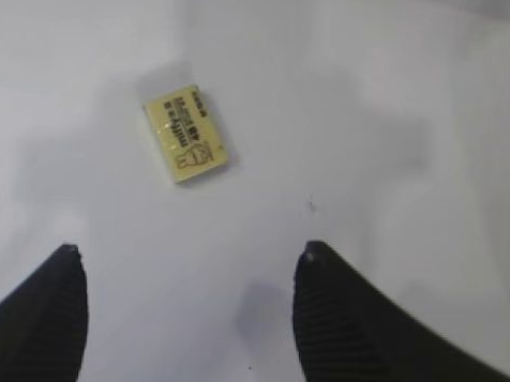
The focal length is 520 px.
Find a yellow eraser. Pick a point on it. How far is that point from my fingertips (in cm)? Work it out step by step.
Where the fingertips would meet: pixel (188, 257), depth ≈ 12.1 cm
Yellow eraser: pixel (188, 134), depth ≈ 19.5 cm
Ahead = object depth − fingertip depth = 19.5 − 12.1 = 7.4 cm
Right of the fingertips ≈ -0.1 cm
Down from the fingertips ≈ -3.0 cm
Total distance = √(ahead² + right² + down²) = √(7.4² + (-0.1)² + (-3.0)²) = 8.0 cm
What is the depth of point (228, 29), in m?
0.214
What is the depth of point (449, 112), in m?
0.222
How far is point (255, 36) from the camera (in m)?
0.215
